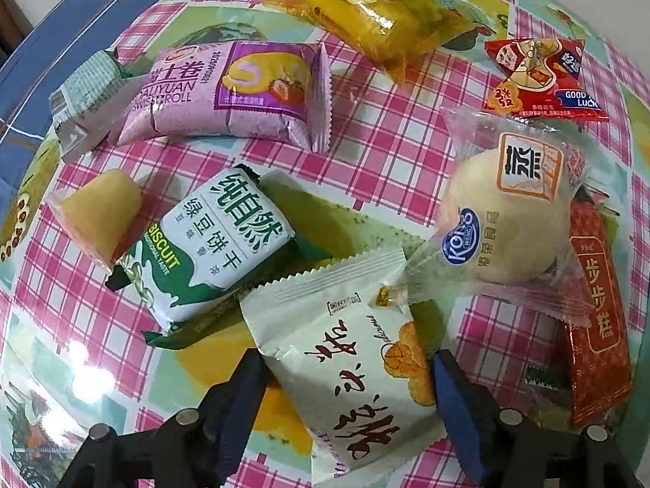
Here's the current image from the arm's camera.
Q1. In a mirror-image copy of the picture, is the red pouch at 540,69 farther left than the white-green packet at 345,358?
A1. yes

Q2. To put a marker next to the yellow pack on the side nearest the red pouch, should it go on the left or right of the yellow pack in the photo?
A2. right

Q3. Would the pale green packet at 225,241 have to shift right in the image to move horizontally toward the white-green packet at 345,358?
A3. yes

